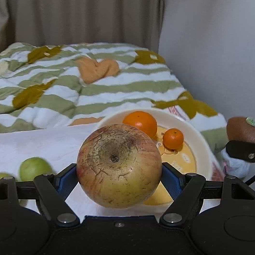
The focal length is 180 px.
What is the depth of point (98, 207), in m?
0.232
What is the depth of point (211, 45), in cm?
75.9
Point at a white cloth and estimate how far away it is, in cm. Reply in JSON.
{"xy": [28, 140], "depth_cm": 30.8}
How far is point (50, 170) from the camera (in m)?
0.233
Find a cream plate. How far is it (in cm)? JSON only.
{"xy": [202, 147], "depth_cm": 28.9}
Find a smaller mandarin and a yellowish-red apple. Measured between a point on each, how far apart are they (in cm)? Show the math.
Smaller mandarin: pixel (172, 138), depth ≈ 29.6 cm
Yellowish-red apple: pixel (119, 166), depth ≈ 12.1 cm
Difference across the image ≈ 8.9 cm
Depth difference = 29.6 - 12.1 = 17.5 cm
Straight-line distance = √(difference across the image² + depth difference²) = √(8.9² + 17.5²) = 19.6 cm
